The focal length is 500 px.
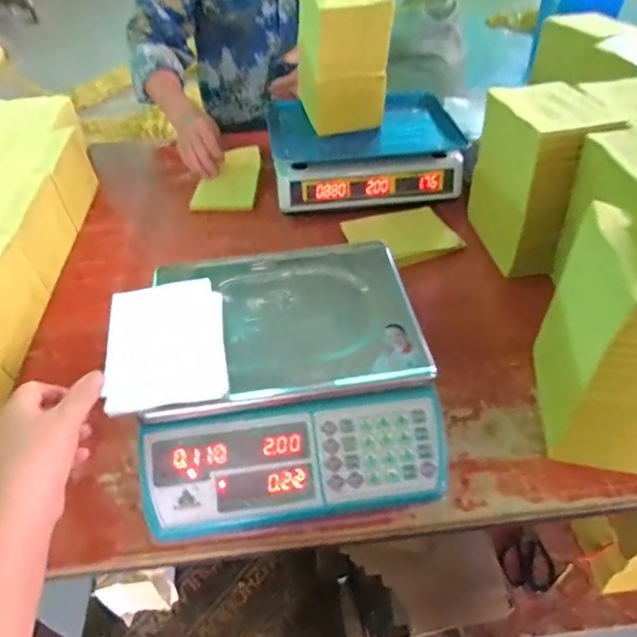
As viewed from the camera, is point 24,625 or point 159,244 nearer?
point 24,625

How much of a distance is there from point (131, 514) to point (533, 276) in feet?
1.976

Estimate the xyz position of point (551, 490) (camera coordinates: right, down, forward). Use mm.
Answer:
(237, 175, 509)

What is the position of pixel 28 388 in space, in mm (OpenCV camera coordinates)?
(-248, 60, 428)

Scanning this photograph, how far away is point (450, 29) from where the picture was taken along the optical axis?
206.6cm

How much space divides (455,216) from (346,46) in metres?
0.324

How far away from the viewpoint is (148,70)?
3.284 ft

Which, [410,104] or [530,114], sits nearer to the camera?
[530,114]

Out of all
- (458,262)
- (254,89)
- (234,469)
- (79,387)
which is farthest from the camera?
(254,89)

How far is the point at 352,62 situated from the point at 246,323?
48.9 centimetres

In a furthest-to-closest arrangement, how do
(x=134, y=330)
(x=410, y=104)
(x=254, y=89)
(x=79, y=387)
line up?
(x=254, y=89) > (x=410, y=104) > (x=134, y=330) > (x=79, y=387)

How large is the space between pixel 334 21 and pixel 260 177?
0.286 m

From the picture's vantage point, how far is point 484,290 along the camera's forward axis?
689 millimetres

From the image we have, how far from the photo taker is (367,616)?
87.9cm

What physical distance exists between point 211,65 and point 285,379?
934 mm

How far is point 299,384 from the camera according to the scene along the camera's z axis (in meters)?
0.499

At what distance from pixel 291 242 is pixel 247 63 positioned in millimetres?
536

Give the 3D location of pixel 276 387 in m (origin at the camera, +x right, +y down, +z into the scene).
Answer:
(-0.042, 0.068, 0.494)

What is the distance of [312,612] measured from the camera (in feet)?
2.932

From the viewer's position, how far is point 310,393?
494 mm

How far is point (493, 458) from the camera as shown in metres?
0.537

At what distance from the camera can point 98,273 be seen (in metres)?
0.771

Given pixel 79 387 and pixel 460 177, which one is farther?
pixel 460 177
